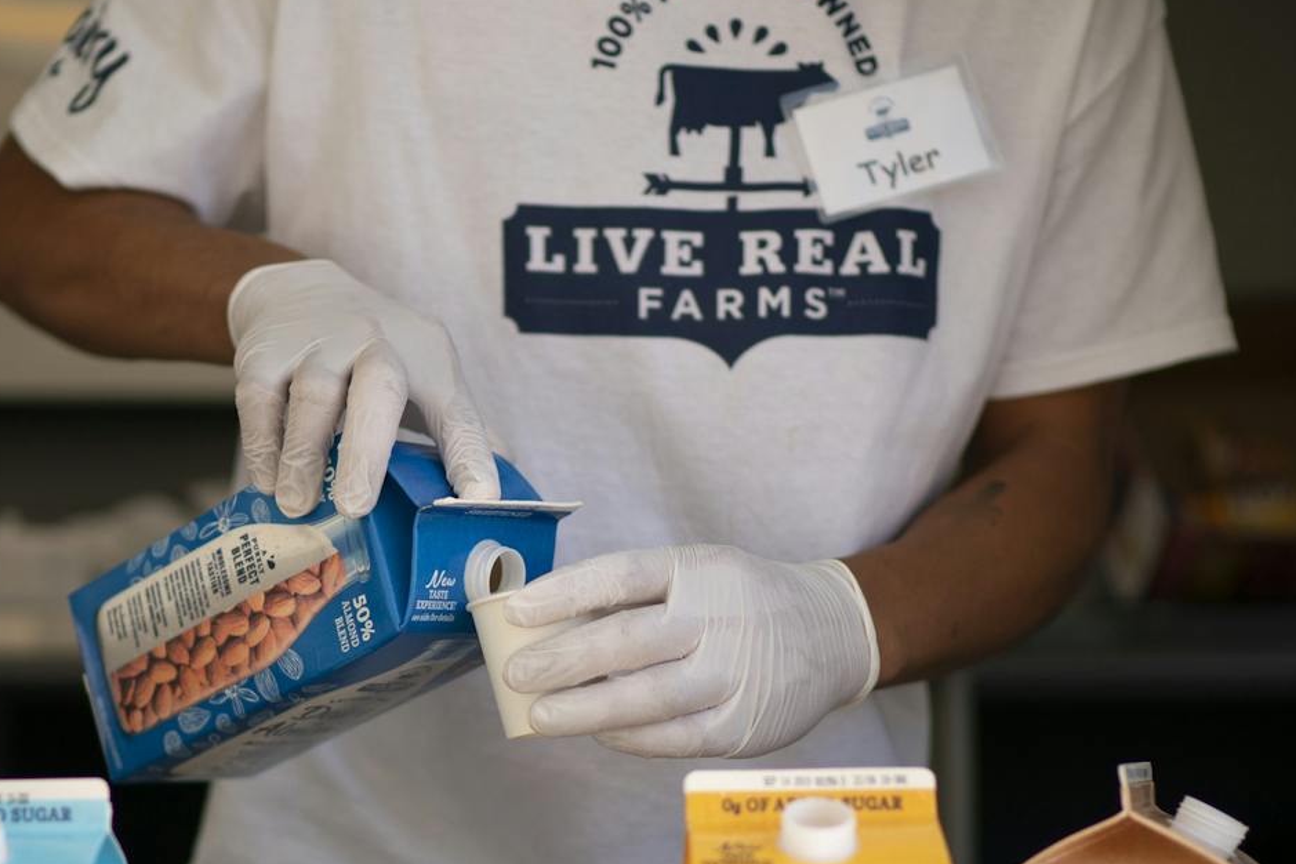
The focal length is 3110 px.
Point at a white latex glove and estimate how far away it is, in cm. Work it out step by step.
Pixel: (696, 648)
Edges: (507, 664), (877, 645)
Size in pixels = √((877 - 507)² + (664 - 645)²) = 370 px
True size ≈ 16.9 cm
Depth = focal length × true size / size in pixels = 3110 × 16.9 / 370 = 142.1 cm
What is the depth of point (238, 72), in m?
1.710
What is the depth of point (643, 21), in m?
1.692
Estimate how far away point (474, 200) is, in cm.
170.2
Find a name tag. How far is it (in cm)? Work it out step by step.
Pixel: (892, 138)
Edges: (805, 156), (983, 122)
Size in pixels = √((983 - 805)² + (156 - 122)²) = 181 px
True size ≈ 9.8 cm
Depth = focal length × true size / size in pixels = 3110 × 9.8 / 181 = 168.4 cm
